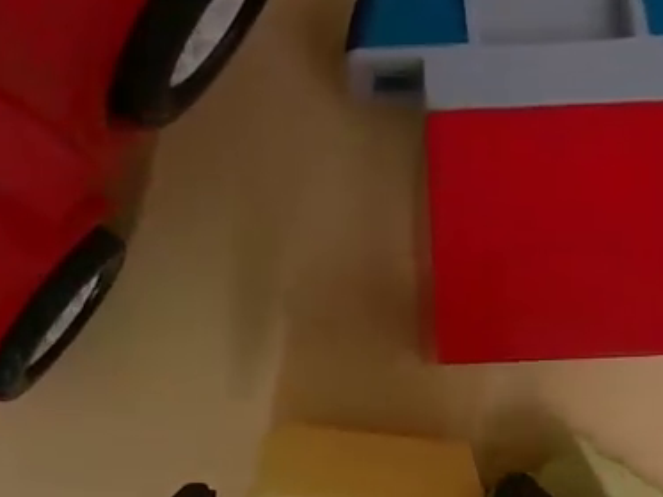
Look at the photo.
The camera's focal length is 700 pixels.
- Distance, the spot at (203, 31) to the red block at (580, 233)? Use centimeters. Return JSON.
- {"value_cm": 4.7}
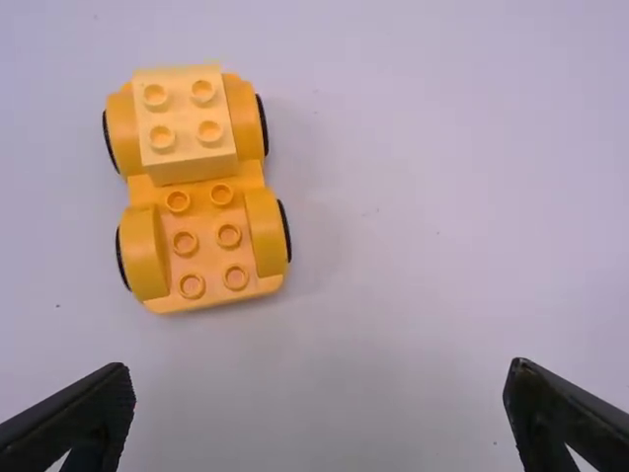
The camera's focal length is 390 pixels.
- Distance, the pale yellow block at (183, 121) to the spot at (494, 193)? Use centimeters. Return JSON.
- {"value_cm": 15.1}
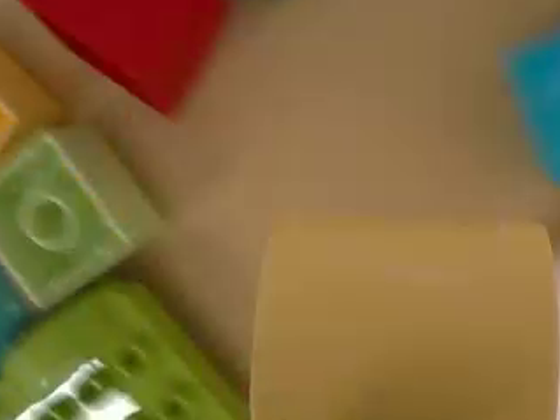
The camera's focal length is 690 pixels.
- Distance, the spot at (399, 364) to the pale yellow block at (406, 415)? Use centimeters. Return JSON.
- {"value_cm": 0.6}
